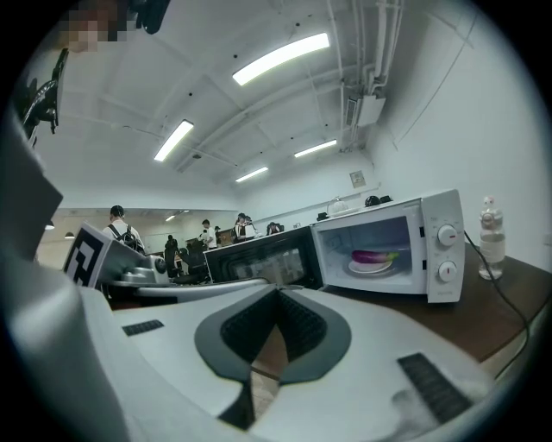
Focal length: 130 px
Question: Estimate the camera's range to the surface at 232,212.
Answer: around 5.39 meters

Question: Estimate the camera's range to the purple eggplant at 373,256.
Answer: around 0.37 meters

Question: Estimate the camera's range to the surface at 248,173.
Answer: around 4.24 meters

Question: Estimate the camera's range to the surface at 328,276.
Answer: around 0.43 meters

